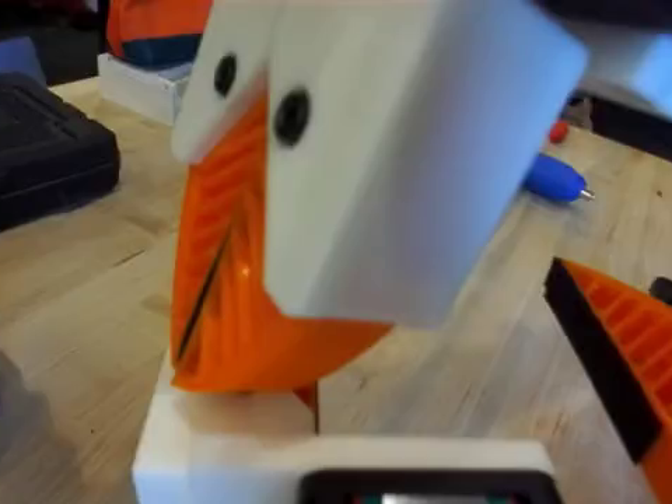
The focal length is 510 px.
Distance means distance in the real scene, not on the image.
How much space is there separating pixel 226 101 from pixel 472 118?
2.83 inches

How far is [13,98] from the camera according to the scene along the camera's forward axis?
1.469 feet

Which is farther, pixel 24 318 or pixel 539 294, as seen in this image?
pixel 539 294

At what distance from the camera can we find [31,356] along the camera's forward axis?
314 millimetres

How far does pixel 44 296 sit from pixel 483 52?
0.361 metres

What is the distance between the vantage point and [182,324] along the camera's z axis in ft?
0.490

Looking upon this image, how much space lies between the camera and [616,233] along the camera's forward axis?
607 millimetres

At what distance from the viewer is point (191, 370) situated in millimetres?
112

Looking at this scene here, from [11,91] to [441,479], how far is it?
519 mm

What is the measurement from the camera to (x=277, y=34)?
0.112 m

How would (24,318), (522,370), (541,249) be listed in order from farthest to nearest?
1. (541,249)
2. (522,370)
3. (24,318)

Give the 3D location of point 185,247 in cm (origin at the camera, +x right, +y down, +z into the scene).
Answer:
(-4.7, -0.2, 15.6)

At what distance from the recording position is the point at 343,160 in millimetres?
88

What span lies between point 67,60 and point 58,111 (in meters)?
2.576

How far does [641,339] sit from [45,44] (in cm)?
330.1

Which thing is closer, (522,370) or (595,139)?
(522,370)

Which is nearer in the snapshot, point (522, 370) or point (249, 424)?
point (249, 424)

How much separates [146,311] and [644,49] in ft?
1.116

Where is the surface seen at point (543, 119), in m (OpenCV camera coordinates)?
(0.039, -0.025, 0.098)

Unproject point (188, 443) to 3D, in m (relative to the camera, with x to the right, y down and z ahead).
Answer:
(-0.031, 0.040, 0.106)

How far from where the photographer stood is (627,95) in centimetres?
10.8

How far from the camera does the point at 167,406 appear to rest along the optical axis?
0.359 ft

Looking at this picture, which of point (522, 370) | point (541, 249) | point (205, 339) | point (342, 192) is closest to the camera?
point (342, 192)
